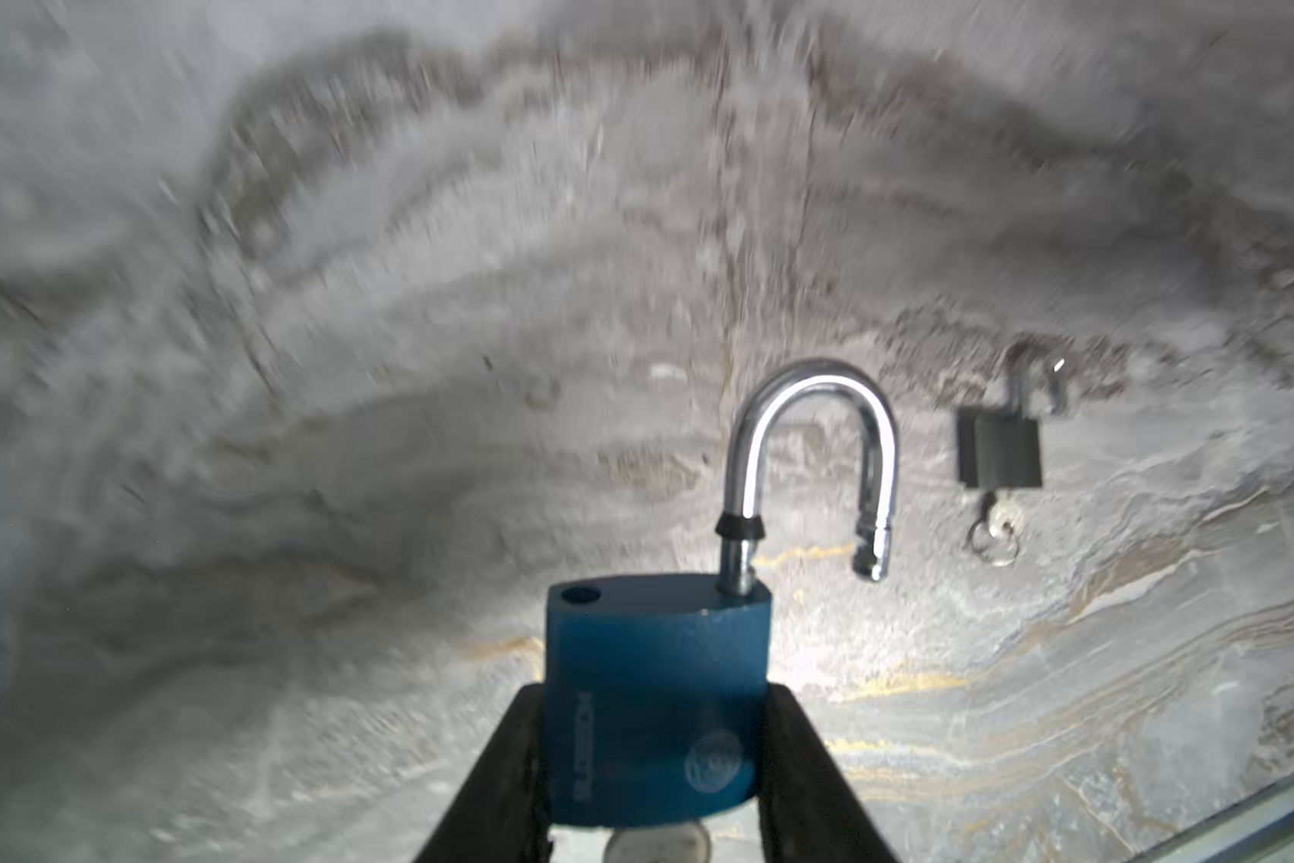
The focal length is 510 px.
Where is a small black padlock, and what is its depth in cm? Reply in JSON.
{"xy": [999, 454], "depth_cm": 21.1}
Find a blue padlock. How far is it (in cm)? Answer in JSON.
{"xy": [658, 642], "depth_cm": 7.9}
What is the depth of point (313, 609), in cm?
18.8
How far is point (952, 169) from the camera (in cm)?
23.1
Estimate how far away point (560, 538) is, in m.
0.20
